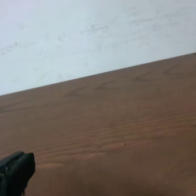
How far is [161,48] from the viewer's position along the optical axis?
1.987ft

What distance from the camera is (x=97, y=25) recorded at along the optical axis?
55.8cm

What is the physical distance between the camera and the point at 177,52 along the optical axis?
616 mm

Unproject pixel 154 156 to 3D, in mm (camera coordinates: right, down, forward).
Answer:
(93, 95, 293)

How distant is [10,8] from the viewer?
0.522 m

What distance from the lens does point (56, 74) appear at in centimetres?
62.0

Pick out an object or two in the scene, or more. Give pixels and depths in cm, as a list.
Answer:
- white wall (78, 28): 55.9 cm

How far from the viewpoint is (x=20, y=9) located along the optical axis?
1.723ft

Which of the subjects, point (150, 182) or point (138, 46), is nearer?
point (150, 182)

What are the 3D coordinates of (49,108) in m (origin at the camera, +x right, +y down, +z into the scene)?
(-0.124, 0.027, 0.497)

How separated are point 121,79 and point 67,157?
0.301 metres

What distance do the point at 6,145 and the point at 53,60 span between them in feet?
0.956

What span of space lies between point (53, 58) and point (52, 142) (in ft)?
0.993

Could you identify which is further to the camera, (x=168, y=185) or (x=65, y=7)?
(x=65, y=7)

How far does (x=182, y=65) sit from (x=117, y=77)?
0.687 ft

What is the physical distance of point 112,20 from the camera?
1.817ft

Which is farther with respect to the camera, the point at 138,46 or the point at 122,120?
the point at 138,46

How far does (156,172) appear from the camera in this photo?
268mm
